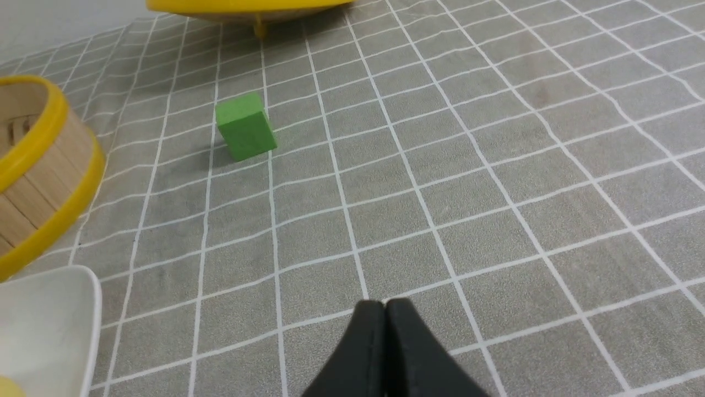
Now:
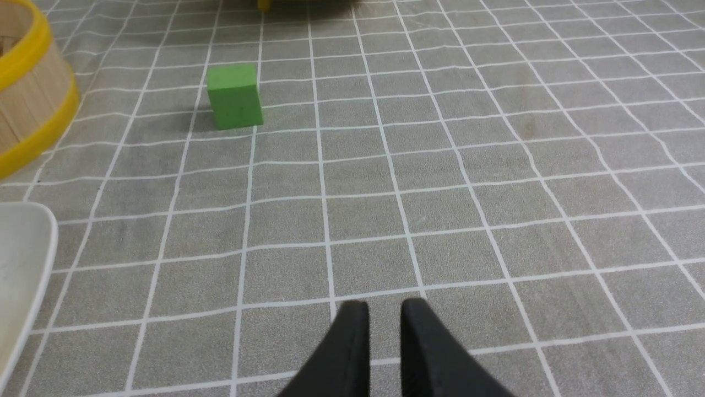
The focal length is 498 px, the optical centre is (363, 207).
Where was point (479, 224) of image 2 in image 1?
[504, 203]
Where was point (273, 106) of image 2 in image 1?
[284, 128]
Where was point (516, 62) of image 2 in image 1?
[517, 31]
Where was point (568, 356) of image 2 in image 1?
[616, 321]
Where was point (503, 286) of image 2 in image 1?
[538, 262]
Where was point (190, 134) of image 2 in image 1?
[211, 171]
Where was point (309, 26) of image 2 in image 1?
[307, 42]
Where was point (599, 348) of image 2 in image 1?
[648, 307]
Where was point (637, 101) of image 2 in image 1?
[650, 44]
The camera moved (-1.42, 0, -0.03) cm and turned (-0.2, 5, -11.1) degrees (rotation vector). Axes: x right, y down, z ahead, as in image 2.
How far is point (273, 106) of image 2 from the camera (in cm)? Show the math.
Match in image 1: (284, 128)
Lens distortion: small
With the camera's turn undone = (284, 128) rotated by (0.2, -5, 11.1) degrees = (256, 107)
Parallax in x = 256 − 273 = -17 px
Pixels from centre = 256 − 363 = -107 px
Depth = (focal length × move right − pixels from centre × move ahead) ÷ parallax = (498 × (-1.42) − (-107) × (-0.03)) ÷ (-17) = (-707.16 − 3.21) ÷ (-17) = -710.37 ÷ (-17) = 41.8 cm
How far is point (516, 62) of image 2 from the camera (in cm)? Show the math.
Match in image 1: (517, 31)
Lens distortion: small
With the camera's turn undone = (517, 31) rotated by (0.2, -5, 11.1) degrees = (501, 62)
Parallax in x = 501 − 516 = -15 px
Pixels from centre = 501 − 363 = 138 px
Depth = (focal length × move right − pixels from centre × move ahead) ÷ parallax = (498 × (-1.42) − 138 × (-0.03)) ÷ (-15) = (-707.16 − (-4.14)) ÷ (-15) = -703.02 ÷ (-15) = 46.9 cm
